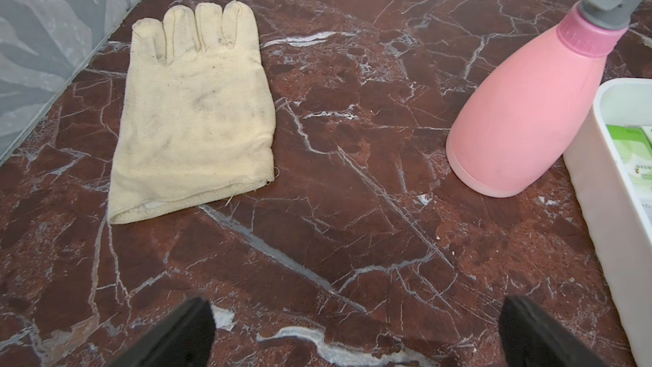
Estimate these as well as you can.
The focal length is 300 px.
Prompt: If the robot pushed the glove sideways toward the pink spray bottle at (524, 114), would it push to the right or left, as seen by the camera?
Response: right

Prompt: Suppose the camera were aimed squarely at the glove. Which way, right or left, should it pan to center the pink spray bottle at (524, 114)?
Response: right

